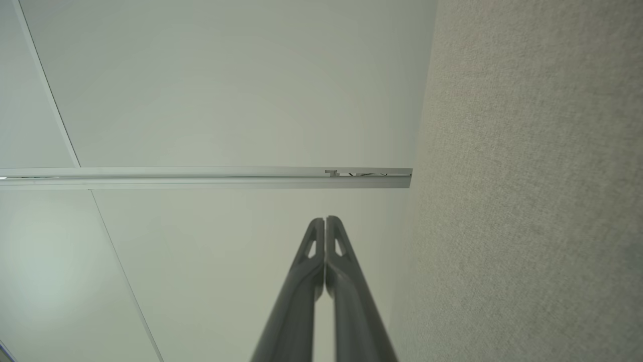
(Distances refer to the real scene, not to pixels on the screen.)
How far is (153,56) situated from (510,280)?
2.782 ft

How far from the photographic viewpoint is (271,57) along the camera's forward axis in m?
0.62

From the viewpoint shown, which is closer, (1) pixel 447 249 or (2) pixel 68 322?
(1) pixel 447 249

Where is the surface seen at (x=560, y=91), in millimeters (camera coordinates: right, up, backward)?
(146, 67, -144)

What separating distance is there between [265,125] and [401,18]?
0.42 metres

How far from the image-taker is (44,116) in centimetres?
69.7

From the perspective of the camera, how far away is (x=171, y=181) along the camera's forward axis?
74.5 cm

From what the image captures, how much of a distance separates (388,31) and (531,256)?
1.994ft

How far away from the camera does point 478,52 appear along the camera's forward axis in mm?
233

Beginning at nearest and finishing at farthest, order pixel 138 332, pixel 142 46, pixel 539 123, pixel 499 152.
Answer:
pixel 539 123 < pixel 499 152 < pixel 142 46 < pixel 138 332

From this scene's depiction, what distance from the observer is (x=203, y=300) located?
3.023 ft

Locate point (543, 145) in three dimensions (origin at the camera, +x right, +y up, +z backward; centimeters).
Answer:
(14.4, 3.7, -15.6)

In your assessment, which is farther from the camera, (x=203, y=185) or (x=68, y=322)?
(x=68, y=322)

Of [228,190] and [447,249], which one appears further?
[228,190]

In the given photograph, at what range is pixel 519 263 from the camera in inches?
6.74

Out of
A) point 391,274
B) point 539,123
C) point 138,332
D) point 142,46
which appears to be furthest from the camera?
point 138,332

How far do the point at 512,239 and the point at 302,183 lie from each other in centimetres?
60.6

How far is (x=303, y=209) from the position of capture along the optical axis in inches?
30.63

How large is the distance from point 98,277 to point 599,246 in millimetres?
1259

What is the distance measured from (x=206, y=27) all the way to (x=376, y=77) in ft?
1.43

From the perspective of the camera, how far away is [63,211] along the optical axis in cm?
79.4

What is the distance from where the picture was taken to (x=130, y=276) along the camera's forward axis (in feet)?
2.92

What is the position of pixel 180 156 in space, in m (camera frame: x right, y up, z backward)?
(-0.416, 0.133, -0.730)
